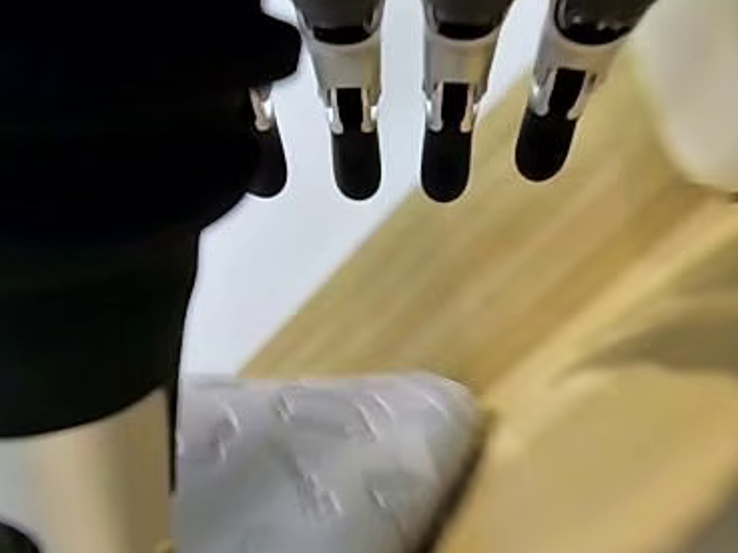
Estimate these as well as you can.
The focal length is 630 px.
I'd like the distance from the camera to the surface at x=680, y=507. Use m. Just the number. 0.087
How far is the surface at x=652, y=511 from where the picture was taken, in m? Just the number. 0.090
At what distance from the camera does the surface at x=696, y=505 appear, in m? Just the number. 0.086
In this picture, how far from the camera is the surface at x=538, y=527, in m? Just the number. 0.102
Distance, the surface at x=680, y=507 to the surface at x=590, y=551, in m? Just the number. 0.014
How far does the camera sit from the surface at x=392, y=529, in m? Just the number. 0.093
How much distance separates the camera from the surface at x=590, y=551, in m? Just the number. 0.092
